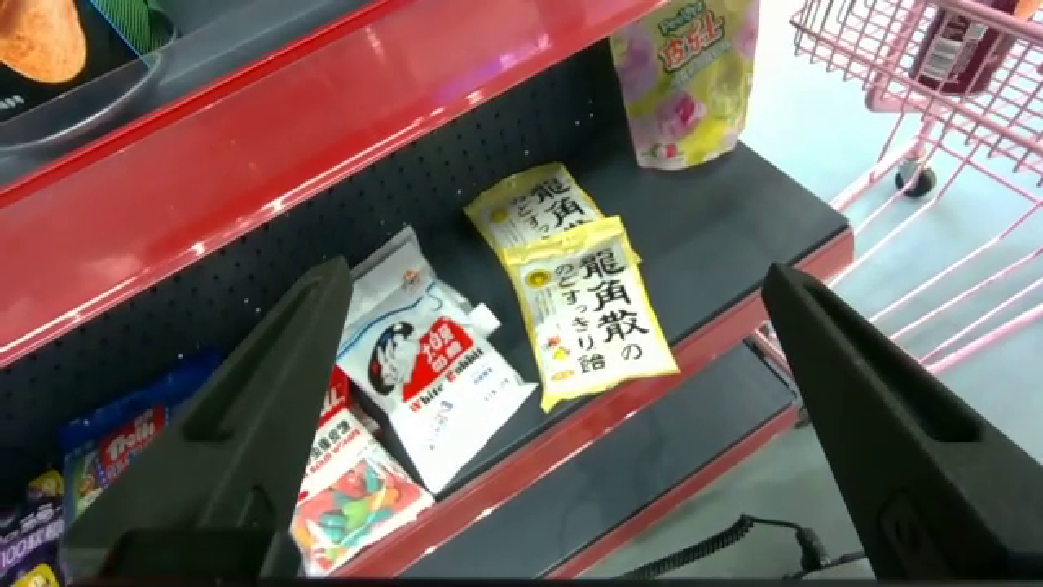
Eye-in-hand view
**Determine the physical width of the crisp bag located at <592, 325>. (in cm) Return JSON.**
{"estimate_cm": 12}

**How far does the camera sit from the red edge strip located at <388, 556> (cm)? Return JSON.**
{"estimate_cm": 49}

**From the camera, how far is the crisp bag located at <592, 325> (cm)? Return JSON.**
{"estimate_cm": 53}

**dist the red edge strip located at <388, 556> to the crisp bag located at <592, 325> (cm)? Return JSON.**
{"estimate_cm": 28}

